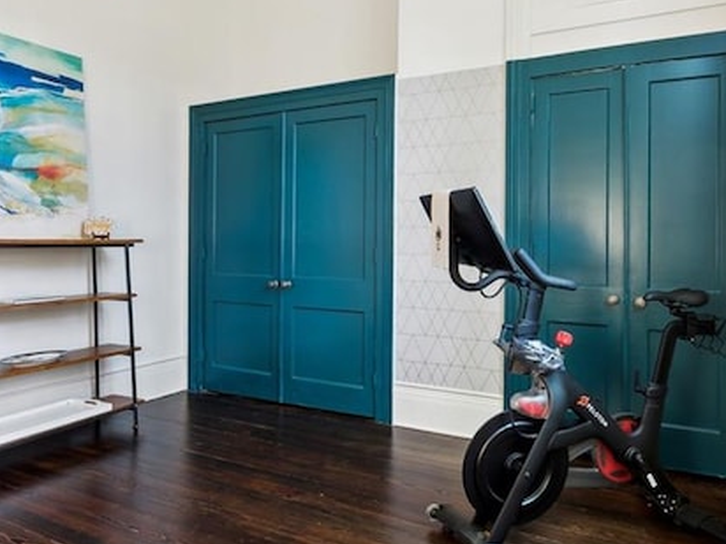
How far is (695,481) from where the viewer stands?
8.57 ft

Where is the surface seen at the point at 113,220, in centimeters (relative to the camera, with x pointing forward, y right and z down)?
(385, -176, -37)

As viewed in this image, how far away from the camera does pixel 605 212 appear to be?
2.79 m

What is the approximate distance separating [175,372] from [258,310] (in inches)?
36.0

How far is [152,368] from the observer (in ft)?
13.8

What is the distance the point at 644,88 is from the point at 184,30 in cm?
352

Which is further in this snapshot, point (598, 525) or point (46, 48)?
point (46, 48)

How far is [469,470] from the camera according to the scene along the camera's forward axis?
6.79 ft

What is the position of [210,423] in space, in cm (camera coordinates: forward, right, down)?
(361, -99, 99)

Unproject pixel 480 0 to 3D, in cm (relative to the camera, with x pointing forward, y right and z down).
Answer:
(310, 71, -165)

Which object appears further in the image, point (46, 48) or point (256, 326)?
point (256, 326)

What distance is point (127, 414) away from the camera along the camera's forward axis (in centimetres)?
386

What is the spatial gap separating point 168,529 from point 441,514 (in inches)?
43.8

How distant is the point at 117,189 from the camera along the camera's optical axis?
3883 mm

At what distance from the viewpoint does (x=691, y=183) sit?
102 inches

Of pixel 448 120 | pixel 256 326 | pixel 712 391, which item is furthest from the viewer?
pixel 256 326

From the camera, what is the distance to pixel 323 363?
3.81 metres

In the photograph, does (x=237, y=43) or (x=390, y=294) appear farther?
(x=237, y=43)

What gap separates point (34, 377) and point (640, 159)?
3.81 metres

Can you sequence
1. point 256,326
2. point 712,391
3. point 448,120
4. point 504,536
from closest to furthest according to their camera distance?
point 504,536 → point 712,391 → point 448,120 → point 256,326

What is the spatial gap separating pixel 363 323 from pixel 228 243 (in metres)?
1.35

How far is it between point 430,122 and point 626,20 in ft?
3.98

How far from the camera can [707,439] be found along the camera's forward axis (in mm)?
2623
